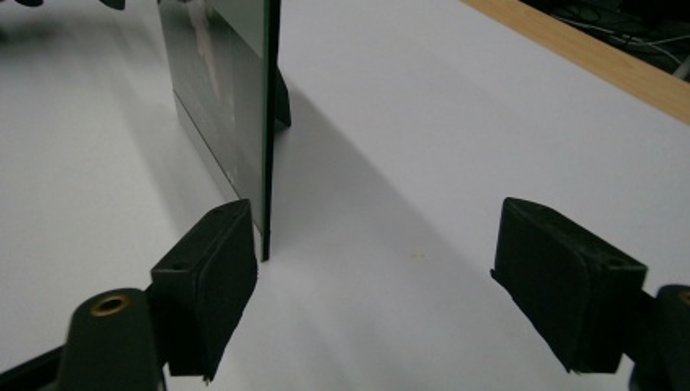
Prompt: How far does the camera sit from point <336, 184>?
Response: Approximately 9.8 in.

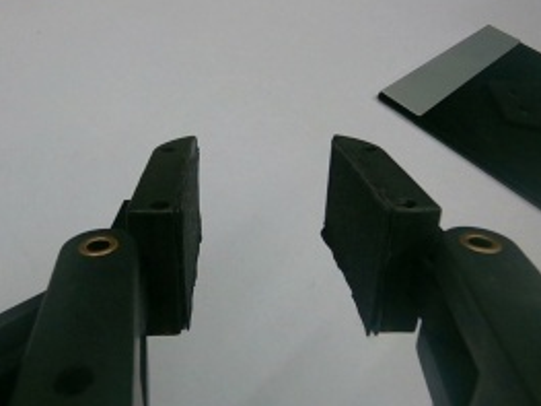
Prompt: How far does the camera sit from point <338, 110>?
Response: Approximately 10.7 in.

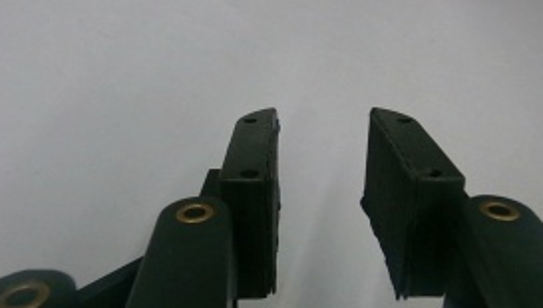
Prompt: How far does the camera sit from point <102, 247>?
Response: Approximately 5.4 in.

